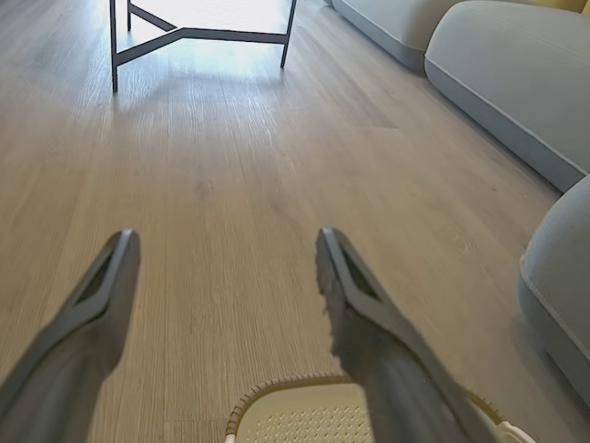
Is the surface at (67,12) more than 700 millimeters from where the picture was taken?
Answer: Yes.
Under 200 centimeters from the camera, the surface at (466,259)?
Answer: Yes.
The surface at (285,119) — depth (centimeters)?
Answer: About 132.4 centimeters.
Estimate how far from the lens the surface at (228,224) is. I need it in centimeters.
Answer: About 90.4 centimeters.
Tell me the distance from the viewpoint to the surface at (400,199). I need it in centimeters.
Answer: About 108.9 centimeters.
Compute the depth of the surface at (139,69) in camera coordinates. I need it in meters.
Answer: About 1.437 meters.
